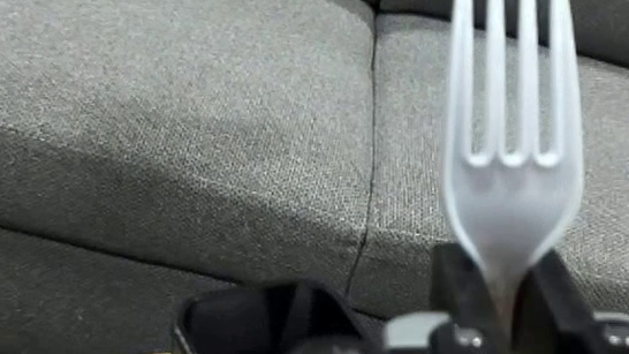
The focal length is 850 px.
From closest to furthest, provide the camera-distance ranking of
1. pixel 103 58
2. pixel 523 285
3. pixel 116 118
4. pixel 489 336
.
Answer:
pixel 489 336, pixel 523 285, pixel 116 118, pixel 103 58

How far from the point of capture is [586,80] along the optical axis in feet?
4.02

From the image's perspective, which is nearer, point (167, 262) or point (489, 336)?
point (489, 336)

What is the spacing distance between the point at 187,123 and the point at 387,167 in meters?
0.21

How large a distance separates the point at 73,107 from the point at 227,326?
57.5 cm

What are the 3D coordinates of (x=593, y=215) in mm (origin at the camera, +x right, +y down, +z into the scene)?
(300, 41, 899)

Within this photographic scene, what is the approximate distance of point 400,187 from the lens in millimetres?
869

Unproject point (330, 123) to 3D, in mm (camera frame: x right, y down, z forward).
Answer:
(17, -57, 918)

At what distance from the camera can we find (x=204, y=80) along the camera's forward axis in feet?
3.02

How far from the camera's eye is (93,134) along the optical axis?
812mm

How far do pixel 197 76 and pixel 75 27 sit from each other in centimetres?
14.7

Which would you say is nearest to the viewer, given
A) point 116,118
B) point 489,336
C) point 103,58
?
point 489,336

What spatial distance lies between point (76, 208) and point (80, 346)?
0.20 meters

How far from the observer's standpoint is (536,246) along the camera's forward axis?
6.44 inches

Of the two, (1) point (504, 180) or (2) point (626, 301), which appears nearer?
(1) point (504, 180)

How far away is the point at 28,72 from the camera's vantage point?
837mm

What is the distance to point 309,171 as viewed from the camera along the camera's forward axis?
2.781 ft

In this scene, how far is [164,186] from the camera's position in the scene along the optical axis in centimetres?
82.1

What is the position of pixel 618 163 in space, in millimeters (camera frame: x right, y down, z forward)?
(369, -17, 1020)

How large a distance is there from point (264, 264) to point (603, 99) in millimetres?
585

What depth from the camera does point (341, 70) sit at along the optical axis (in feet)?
3.40

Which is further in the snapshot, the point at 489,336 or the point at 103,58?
the point at 103,58

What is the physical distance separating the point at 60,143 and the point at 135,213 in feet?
0.32
